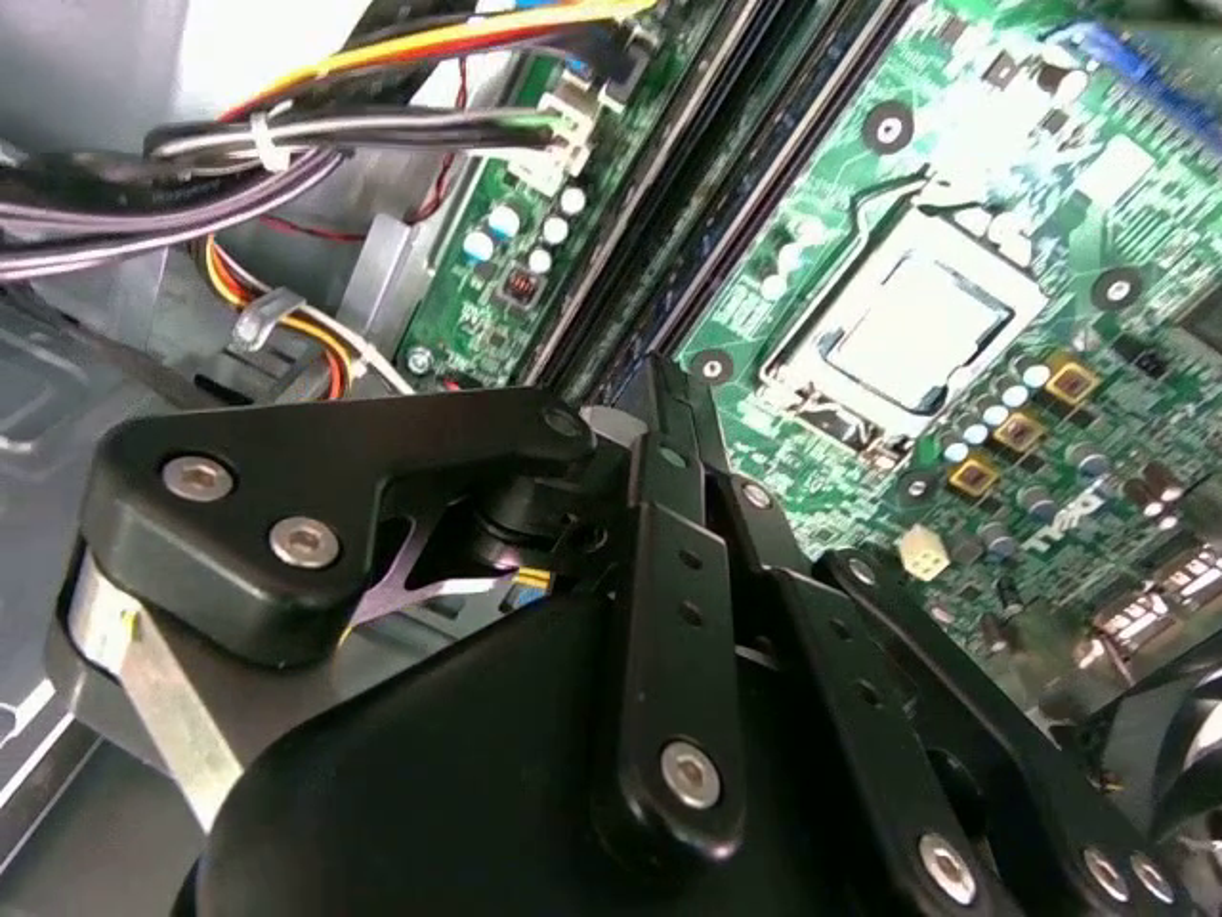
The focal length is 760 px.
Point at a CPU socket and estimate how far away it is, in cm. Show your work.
Position in the image: (888, 344)
Edge pixels: (834, 405), (983, 244)
Apparent size = √((983 − 834)² + (405 − 244)²) = 219 px
Physical size ≈ 5.5 cm
Distance = focal length × physical size / apparent size = 760 × 5.5 / 219 = 19.1 cm
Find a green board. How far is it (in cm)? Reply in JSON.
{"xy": [1142, 211], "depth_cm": 18.3}
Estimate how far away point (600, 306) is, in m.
0.200
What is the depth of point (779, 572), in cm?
10.5
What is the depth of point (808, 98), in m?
0.169
